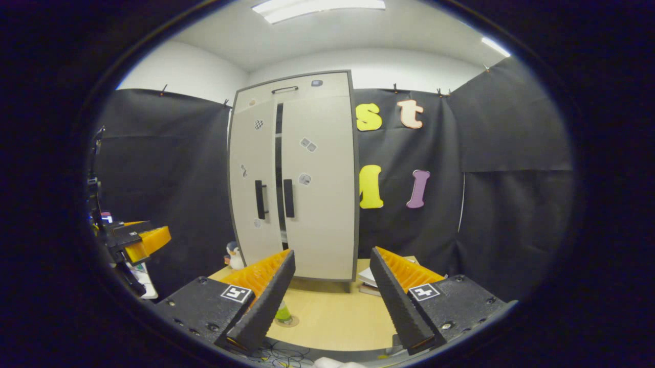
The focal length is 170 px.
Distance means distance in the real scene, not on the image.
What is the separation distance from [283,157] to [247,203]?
0.847 ft

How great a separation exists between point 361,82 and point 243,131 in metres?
1.08

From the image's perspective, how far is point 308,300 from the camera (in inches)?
21.52

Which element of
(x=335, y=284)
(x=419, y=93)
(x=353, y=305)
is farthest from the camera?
(x=419, y=93)

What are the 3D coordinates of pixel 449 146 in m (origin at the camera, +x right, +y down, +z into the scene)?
(0.858, -0.334, 0.876)

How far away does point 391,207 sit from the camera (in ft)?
3.36

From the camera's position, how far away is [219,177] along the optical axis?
114.3cm

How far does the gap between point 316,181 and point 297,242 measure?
274mm

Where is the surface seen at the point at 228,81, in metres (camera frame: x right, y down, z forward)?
(-1.068, -1.311, 1.133)

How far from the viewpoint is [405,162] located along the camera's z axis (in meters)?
0.99

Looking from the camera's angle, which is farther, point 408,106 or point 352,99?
point 408,106

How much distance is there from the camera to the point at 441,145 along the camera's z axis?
0.90 meters

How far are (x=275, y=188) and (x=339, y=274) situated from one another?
1.487 ft

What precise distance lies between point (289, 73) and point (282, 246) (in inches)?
69.28

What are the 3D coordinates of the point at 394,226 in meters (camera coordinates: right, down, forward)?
(0.466, 0.304, 1.036)

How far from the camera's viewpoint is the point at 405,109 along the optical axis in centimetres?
96.3

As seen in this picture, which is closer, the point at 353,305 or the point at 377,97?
the point at 353,305

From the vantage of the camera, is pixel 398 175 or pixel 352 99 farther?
pixel 398 175

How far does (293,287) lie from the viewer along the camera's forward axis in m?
0.65

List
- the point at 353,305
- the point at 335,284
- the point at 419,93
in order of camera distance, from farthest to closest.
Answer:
1. the point at 419,93
2. the point at 335,284
3. the point at 353,305

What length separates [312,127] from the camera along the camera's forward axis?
0.53m

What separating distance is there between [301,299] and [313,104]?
0.91m

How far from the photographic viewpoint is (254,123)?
575mm
